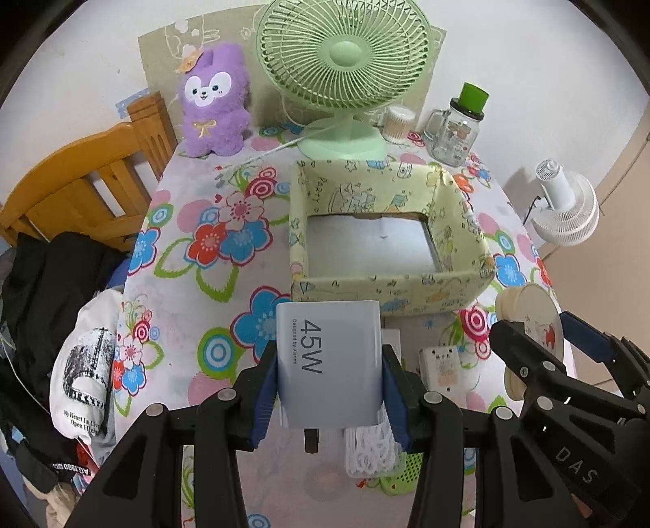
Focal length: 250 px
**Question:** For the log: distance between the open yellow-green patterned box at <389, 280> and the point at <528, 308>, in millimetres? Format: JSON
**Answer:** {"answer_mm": 107}

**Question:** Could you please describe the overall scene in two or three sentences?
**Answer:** A black robotic gripper reaches over a table covered with a colourful floral cloth, where various household items are laid out. A wooden chair with clothes piled on it stands to the left, and a pale wall is behind the table.

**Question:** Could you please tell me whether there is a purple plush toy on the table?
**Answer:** Yes, there is.

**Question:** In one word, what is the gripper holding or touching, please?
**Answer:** Adapter

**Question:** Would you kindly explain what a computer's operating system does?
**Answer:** It manages the computer's hardware and lets other programs run.

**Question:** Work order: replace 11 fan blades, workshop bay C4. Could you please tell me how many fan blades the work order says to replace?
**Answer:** The work order says to replace 11 fan blades.

